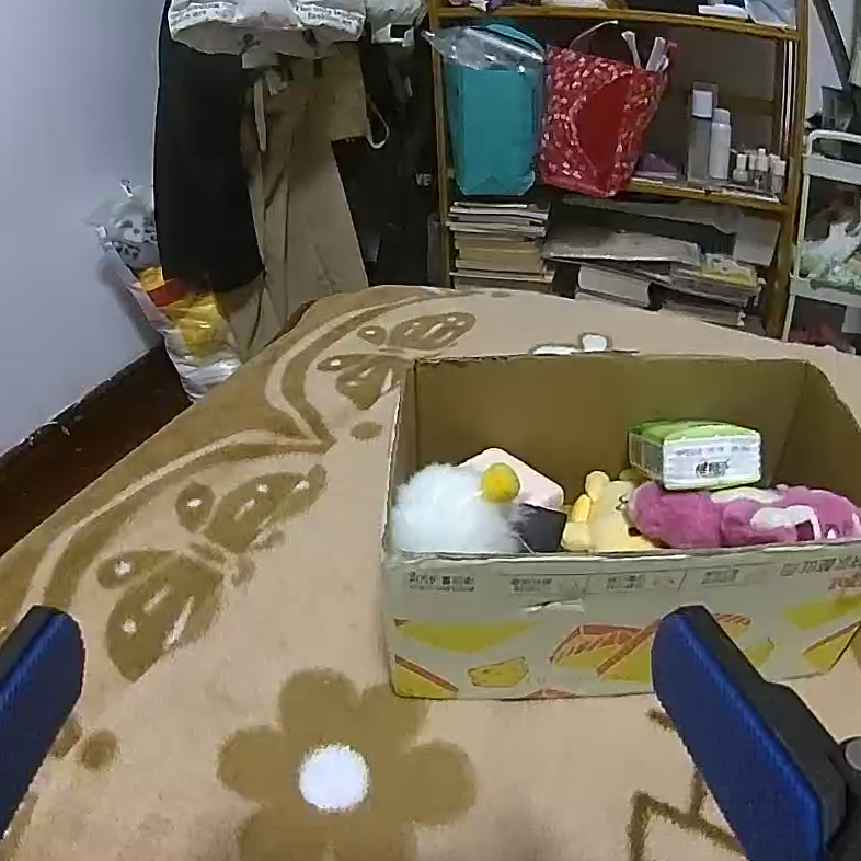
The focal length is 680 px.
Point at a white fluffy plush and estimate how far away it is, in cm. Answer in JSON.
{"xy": [443, 513], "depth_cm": 26.4}
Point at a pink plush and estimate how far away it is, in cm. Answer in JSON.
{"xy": [752, 516], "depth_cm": 25.9}
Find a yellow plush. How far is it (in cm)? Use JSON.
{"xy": [603, 519], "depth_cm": 32.7}
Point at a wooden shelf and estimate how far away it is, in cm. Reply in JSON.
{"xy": [670, 21], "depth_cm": 92.5}
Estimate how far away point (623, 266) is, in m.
1.224
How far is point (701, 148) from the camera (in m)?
1.092
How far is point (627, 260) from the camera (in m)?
1.202
